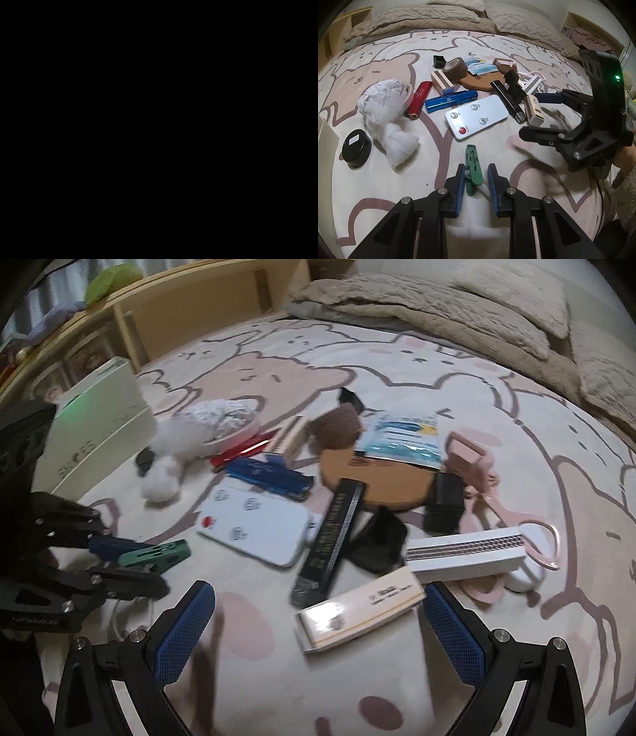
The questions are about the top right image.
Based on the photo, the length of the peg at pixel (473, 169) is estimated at 5.2 centimetres.
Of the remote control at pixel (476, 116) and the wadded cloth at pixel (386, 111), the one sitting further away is the remote control.
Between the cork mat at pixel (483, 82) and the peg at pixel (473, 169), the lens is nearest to the peg.
